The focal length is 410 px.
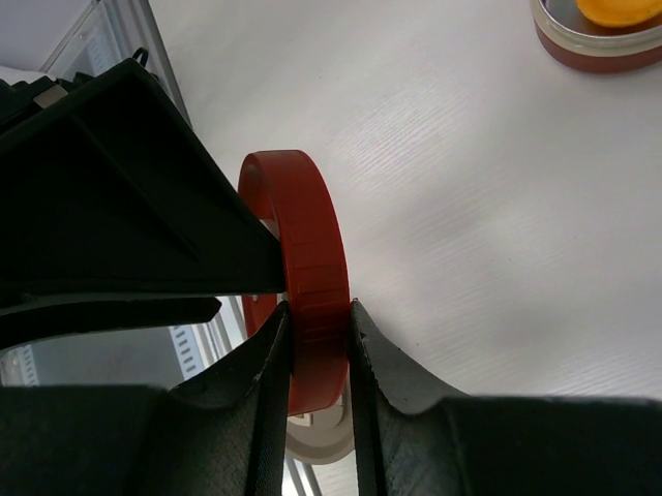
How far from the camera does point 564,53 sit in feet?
0.911

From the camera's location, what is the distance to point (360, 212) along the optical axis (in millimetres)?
387

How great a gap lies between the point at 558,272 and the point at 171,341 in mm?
440

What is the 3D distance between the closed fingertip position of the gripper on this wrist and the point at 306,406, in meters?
0.038

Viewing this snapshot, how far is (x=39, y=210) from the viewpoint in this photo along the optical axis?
9.7 centimetres

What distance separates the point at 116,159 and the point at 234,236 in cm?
3.9

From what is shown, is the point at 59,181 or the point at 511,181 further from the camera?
the point at 511,181

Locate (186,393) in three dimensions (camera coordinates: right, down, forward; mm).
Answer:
(-24, 24, 68)

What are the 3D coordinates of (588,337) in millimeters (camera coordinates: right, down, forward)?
(186, 62, 291)

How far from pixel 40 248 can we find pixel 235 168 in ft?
1.274

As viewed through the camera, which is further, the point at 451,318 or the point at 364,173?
the point at 364,173

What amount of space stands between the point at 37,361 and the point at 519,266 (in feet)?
2.478

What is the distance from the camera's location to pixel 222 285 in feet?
0.399

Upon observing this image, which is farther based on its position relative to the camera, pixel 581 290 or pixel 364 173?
pixel 364 173

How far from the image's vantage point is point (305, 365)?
13.7cm

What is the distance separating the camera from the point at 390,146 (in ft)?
1.226

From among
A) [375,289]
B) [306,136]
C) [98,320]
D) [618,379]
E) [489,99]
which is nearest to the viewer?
[98,320]

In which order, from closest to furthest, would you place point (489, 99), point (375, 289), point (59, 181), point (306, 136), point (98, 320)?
point (59, 181)
point (98, 320)
point (489, 99)
point (375, 289)
point (306, 136)

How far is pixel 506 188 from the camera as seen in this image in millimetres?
322

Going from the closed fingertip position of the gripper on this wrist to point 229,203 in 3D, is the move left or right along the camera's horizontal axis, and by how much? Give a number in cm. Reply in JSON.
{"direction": "left", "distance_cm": 2.9}

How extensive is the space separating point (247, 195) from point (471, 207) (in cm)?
20.7

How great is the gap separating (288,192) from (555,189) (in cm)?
24.9

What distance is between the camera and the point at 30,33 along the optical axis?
2.106 feet

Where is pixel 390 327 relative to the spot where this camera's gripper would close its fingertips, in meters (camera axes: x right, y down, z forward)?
(0.058, 0.048, 0.219)

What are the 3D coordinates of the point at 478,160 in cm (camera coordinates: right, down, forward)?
(12.2, -7.5, 33.4)

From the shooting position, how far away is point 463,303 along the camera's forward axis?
0.336 m

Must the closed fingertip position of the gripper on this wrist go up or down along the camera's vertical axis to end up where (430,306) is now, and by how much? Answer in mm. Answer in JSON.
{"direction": "down", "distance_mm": 27}
